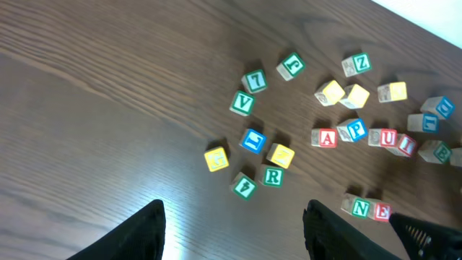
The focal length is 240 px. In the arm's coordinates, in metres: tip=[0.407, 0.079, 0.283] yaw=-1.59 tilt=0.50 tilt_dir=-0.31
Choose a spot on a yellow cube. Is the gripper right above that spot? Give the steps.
Yellow cube: pixel (215, 154)
Where the gripper would land: (204, 156)
Offset right in the picture ≈ 0.016 m
Offset up in the picture ≈ 0.002 m
Picture right, in the arm's axes = (cos(yaw), sin(yaw)) = (cos(-1.59), sin(-1.59)) = (-0.019, -1.000)
Picture up, in the arm's axes = (-sin(yaw), cos(yaw)) = (1.000, -0.019)
Move = offset right × picture right + offset up × picture up = 0.016 × (-0.019, -1.000) + 0.002 × (1.000, -0.019) = (0.002, -0.016) m
Target = tip + move = (0.407, 0.079) + (0.002, -0.016) = (0.409, 0.063) m
Distance to move = √(0.002² + (-0.016)²) = 0.016 m
Lined up (within 0.02 m)? 0.016 < 0.02, so yes
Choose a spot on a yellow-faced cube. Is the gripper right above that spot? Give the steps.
Yellow-faced cube: pixel (354, 100)
Where the gripper would land: (204, 156)
Offset right in the picture ≈ 0.243 m
Offset up in the picture ≈ 0.092 m
Picture right, in the arm's axes = (cos(yaw), sin(yaw)) = (cos(-1.59), sin(-1.59)) = (-0.019, -1.000)
Picture up, in the arm's axes = (-sin(yaw), cos(yaw)) = (1.000, -0.019)
Move = offset right × picture right + offset up × picture up = 0.243 × (-0.019, -1.000) + 0.092 × (1.000, -0.019) = (0.087, -0.245) m
Target = tip + move = (0.407, 0.079) + (0.087, -0.245) = (0.494, -0.166) m
Distance to move = √(0.087² + (-0.245)²) = 0.260 m
Lined up (within 0.02 m)? 0.260 ≥ 0.02, so no
